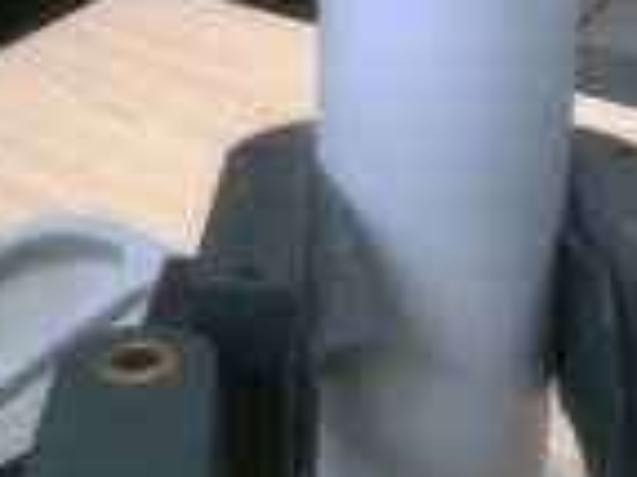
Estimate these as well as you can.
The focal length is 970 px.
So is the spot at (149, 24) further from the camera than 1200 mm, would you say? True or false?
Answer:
False.
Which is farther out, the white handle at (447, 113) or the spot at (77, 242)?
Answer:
The more distant is the spot at (77, 242).
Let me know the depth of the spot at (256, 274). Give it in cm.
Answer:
7.4 cm or so.
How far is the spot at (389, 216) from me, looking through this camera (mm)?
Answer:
I'd say 86 mm.
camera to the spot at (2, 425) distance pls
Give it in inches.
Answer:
7.1 in.
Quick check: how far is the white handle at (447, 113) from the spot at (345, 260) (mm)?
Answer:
~15 mm
